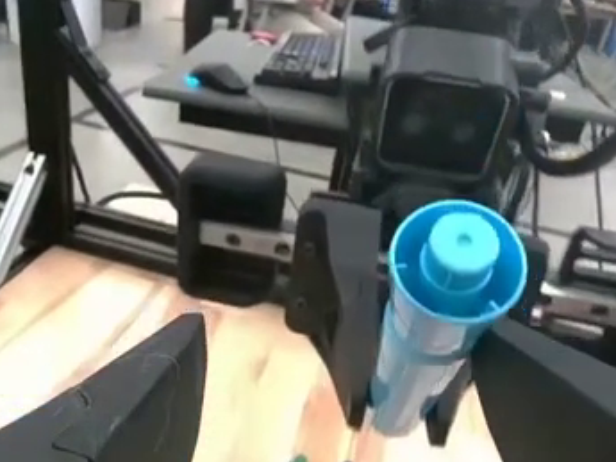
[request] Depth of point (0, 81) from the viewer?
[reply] 323.9 cm
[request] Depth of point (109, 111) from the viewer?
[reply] 54.7 cm
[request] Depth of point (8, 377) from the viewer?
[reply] 46.0 cm
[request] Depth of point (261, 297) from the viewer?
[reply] 25.8 cm
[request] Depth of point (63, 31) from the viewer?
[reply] 51.9 cm
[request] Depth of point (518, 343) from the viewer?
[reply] 9.0 cm
